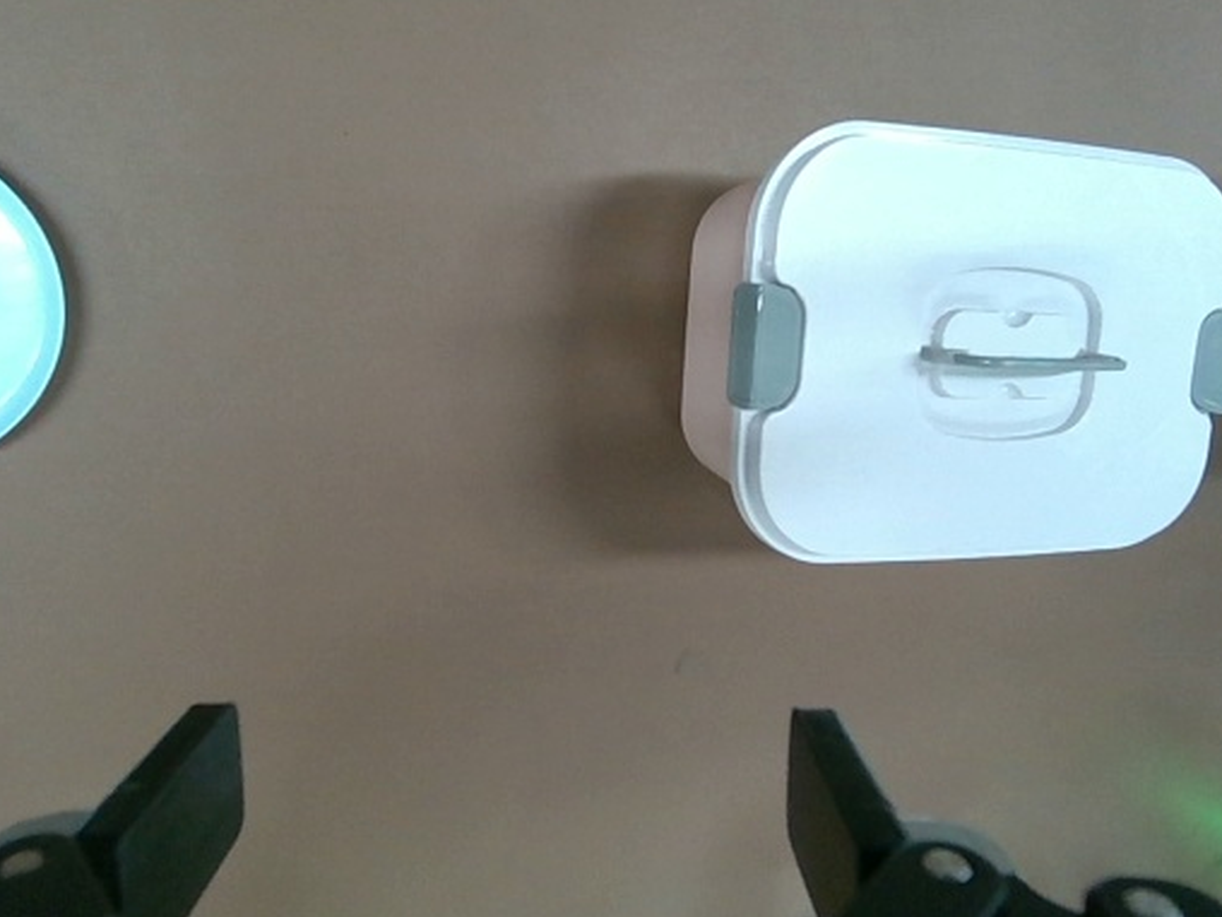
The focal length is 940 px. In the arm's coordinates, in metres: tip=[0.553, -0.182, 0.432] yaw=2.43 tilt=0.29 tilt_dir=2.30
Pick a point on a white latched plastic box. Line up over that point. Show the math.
White latched plastic box: pixel (987, 335)
Spot straight below the gripper: (358, 426)
Offset right in the picture: about 0.336 m
Offset up in the picture: about 0.052 m
Picture right, in the arm's axes = (cos(yaw), sin(yaw)) = (cos(2.43), sin(2.43)) = (-0.757, 0.653)
Picture up, in the arm's axes = (-sin(yaw), cos(yaw)) = (-0.653, -0.757)
Move = offset right * picture right + offset up * picture up = 0.336 * (-0.757, 0.653) + 0.052 * (-0.653, -0.757) = (-0.288, 0.180) m
New position = tip + move = (0.553, -0.182) + (-0.288, 0.180) = (0.265, -0.002) m
Length of the move = sqrt((-0.288)^2 + 0.180^2) = 0.340 m
Already lined up (within 0.02 m)? 0.340 >= 0.02, so no
